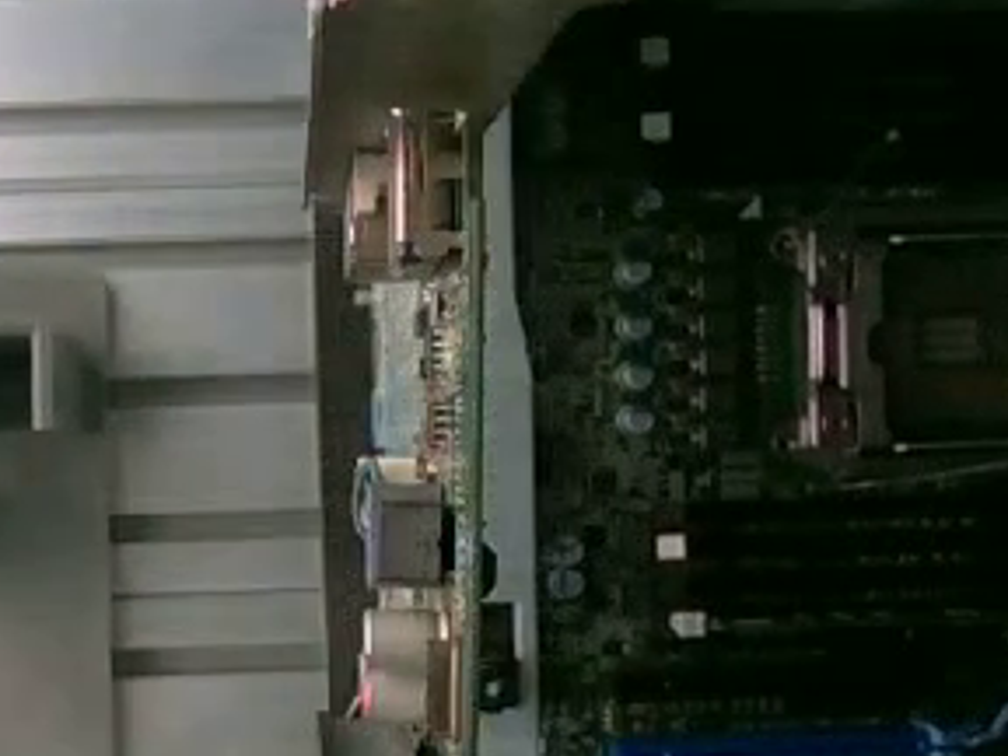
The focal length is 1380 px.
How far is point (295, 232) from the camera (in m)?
0.40
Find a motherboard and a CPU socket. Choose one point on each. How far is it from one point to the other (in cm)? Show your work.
Motherboard: at (995, 467), depth ≈ 39.2 cm
CPU socket: at (946, 309), depth ≈ 38.8 cm
Gap across the image ≈ 4.7 cm
Depth gap = 39.2 - 38.8 = 0.4 cm
Distance = sqrt(gap across the image^2 + depth gap^2) = sqrt(4.7^2 + 0.4^2) = 4.7 cm
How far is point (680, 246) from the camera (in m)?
0.39
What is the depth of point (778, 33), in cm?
38.2
